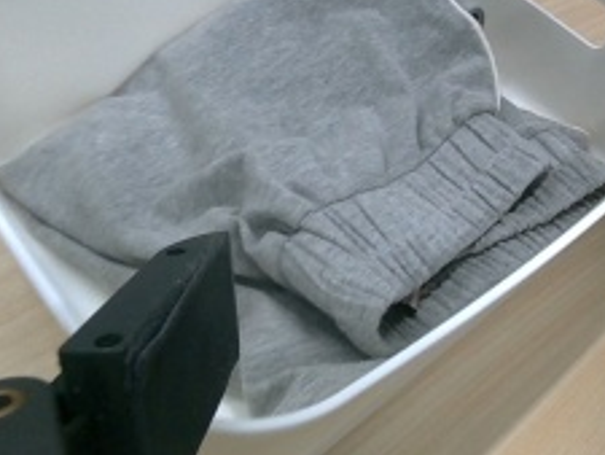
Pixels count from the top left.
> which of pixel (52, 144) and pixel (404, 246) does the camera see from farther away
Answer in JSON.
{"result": "pixel (52, 144)"}
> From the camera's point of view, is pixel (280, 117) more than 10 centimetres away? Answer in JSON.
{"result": true}
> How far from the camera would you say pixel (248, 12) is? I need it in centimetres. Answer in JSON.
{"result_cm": 27.6}
